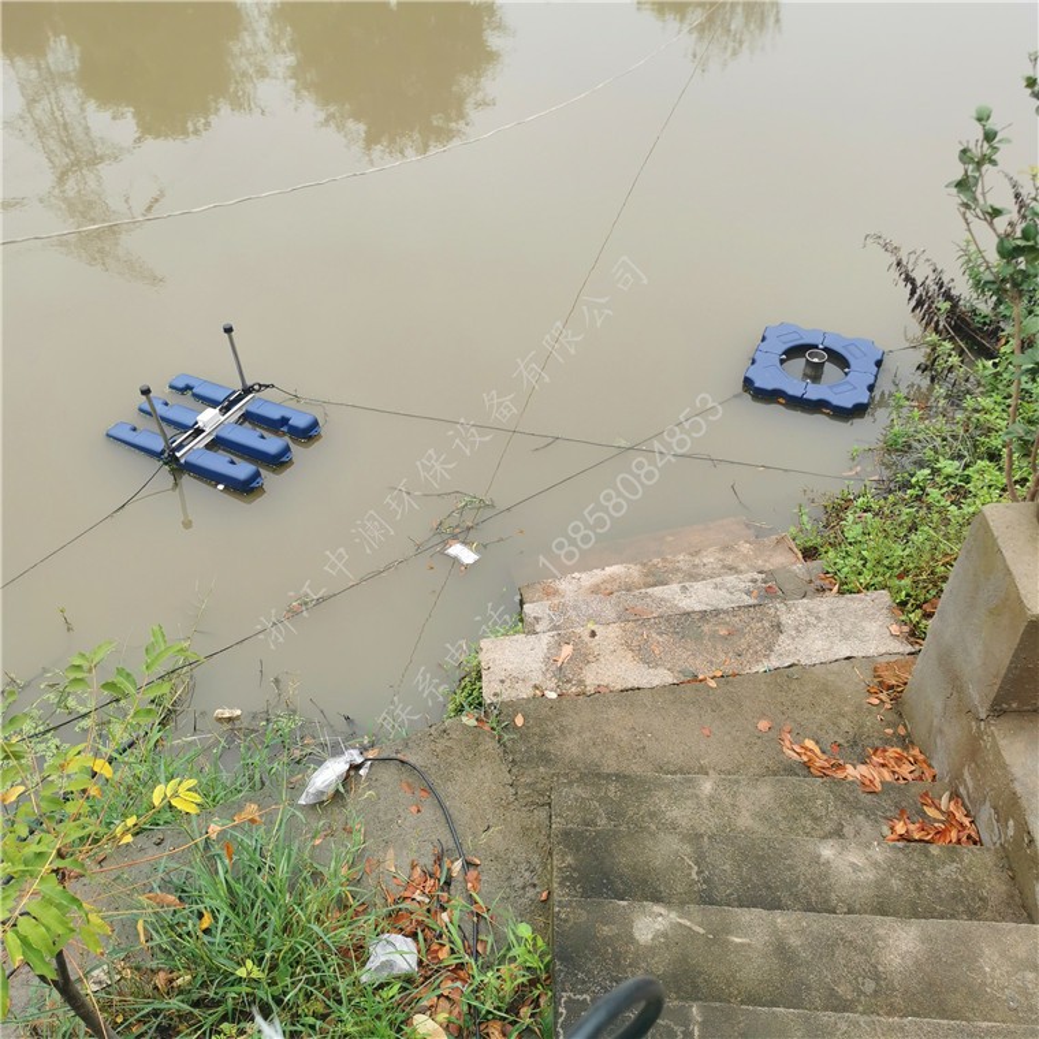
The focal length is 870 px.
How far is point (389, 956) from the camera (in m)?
2.252
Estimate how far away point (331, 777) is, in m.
2.822
